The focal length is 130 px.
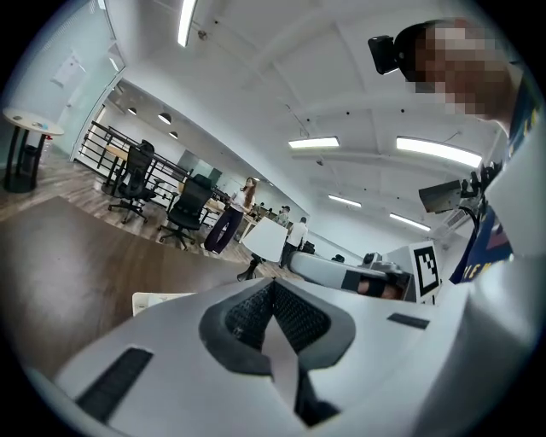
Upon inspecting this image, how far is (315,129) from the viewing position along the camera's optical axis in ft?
9.230

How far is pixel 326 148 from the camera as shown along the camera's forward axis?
3.221 metres

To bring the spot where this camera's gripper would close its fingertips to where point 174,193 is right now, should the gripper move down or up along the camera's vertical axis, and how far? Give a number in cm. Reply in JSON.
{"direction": "up", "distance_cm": 37.6}

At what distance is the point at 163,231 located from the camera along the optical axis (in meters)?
1.718

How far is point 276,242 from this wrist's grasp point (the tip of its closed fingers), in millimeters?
517

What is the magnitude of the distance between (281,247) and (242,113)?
3.831 meters

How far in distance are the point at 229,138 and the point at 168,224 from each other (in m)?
2.509

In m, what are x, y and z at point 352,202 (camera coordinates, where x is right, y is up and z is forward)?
(2.518, 0.416, 3.637)

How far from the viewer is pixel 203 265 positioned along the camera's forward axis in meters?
0.583

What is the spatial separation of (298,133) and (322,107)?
105.7 cm

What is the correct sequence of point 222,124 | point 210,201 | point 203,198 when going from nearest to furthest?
1. point 203,198
2. point 210,201
3. point 222,124

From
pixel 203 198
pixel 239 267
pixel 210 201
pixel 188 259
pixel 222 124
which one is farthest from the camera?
pixel 222 124

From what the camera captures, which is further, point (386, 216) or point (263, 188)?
point (263, 188)

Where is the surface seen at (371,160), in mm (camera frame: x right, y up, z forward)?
(2342, 1304, 2460)

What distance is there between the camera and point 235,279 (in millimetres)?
623

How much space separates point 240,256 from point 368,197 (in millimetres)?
4481

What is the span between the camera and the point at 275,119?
303.4 cm

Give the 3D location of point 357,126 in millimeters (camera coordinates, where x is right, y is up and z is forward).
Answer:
(1787, 1887, 2100)

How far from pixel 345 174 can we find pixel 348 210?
75.13 inches

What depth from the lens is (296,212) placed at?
5831 millimetres

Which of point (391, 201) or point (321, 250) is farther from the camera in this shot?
point (321, 250)

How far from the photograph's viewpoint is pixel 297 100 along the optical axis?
2273mm

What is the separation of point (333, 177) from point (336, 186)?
1.633 ft

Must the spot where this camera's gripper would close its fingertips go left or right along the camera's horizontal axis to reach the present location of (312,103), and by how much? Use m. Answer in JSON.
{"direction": "right", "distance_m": 0.863}

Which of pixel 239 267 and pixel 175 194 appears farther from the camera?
pixel 175 194

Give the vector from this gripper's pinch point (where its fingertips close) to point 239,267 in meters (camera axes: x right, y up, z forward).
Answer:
(-0.218, -0.275, 0.660)

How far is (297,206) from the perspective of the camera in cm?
565.8
